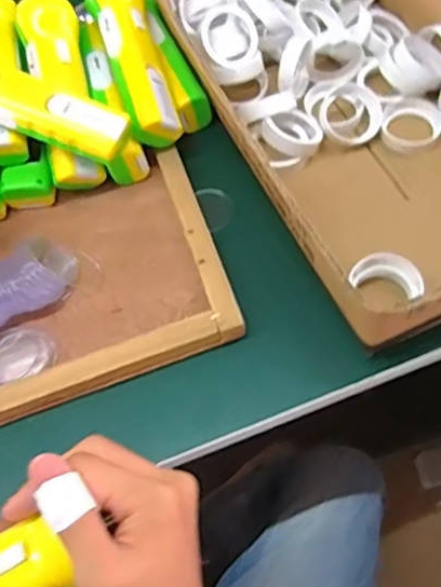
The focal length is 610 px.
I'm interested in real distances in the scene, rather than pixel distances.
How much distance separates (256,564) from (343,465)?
13.7 cm

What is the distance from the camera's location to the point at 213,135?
55.8 cm

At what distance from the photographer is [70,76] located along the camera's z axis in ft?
1.71

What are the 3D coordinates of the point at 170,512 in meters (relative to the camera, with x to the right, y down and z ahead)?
(-0.024, 0.107, 0.301)

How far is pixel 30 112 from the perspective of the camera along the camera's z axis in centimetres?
47.8

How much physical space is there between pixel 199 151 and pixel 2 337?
9.06 inches

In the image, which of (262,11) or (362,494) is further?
(362,494)

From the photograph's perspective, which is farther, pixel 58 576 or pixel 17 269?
pixel 17 269

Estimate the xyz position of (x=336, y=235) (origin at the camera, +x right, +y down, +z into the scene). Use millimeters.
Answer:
(99, -49, 505)

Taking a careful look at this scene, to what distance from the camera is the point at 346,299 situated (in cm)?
39.4

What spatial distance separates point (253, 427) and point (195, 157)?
0.25 meters

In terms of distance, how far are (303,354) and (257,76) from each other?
0.27 meters

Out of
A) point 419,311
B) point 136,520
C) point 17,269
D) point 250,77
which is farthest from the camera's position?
point 250,77

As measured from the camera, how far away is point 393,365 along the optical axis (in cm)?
44.3

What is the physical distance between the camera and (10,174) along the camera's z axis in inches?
20.82

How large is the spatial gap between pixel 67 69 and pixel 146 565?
404 mm

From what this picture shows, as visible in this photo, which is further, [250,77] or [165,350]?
[250,77]

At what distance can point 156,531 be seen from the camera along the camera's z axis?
0.30 meters

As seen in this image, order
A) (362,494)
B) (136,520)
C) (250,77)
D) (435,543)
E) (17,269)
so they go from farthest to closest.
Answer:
(435,543)
(362,494)
(250,77)
(17,269)
(136,520)

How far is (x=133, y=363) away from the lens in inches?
17.59

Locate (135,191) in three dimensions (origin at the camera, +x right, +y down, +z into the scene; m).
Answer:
(-0.073, -0.090, 0.536)

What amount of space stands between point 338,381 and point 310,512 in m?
0.22

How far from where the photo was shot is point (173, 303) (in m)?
0.48
